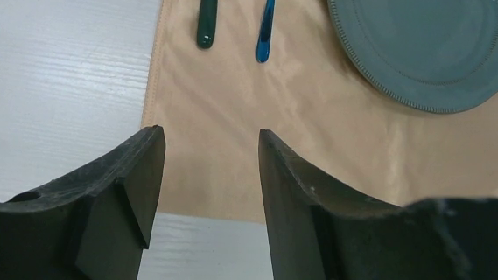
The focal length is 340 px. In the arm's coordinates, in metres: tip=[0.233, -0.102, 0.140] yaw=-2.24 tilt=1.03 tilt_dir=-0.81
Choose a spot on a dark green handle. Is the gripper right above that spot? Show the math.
Dark green handle: at (209, 1)
Where the gripper would land: (182, 134)
Gap right in the picture ≈ 0.019 m
Gap up in the picture ≈ 0.110 m
Picture right, in the arm's axes = (cos(yaw), sin(yaw)) = (cos(-2.24), sin(-2.24)) = (-0.620, -0.784)
Picture up, in the arm's axes = (-sin(yaw), cos(yaw)) = (0.784, -0.620)
Move = gap right × picture right + gap up × picture up = 0.019 × (-0.620, -0.784) + 0.110 × (0.784, -0.620) = (0.074, -0.083) m
Target = tip + move = (0.233, -0.102) + (0.074, -0.083) = (0.307, -0.185) m
Distance to move = √(0.074² + (-0.083)²) = 0.111 m
Lined up (within 0.02 m)? 0.111 ≥ 0.02, so no
